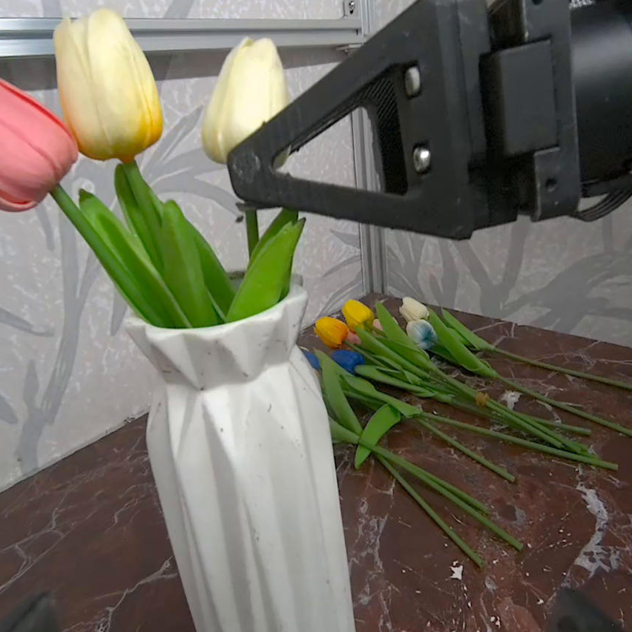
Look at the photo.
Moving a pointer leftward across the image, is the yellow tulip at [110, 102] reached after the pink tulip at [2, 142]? no
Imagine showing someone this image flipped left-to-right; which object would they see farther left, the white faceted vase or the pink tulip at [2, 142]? the white faceted vase
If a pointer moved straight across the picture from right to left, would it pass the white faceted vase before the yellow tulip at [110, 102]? yes
